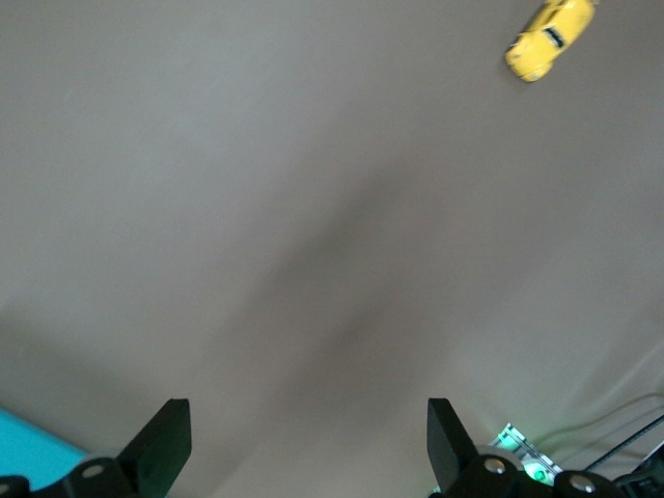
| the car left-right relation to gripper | Right |
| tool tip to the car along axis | 28 centimetres |
